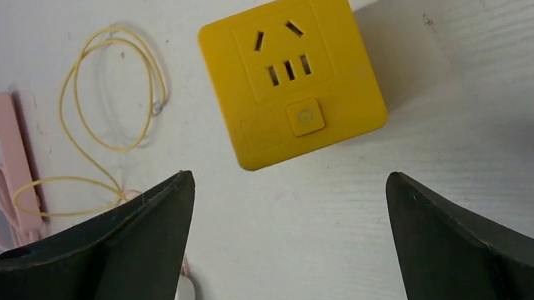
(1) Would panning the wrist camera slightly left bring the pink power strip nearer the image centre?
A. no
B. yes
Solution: B
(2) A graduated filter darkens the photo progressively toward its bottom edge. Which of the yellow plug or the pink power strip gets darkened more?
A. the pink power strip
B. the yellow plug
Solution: A
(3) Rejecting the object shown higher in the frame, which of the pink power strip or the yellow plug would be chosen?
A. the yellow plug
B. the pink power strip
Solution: B
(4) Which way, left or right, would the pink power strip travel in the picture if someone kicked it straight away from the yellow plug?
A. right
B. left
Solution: B
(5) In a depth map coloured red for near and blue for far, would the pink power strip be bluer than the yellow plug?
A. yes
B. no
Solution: A
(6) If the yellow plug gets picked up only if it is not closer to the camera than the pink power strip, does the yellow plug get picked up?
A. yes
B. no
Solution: B
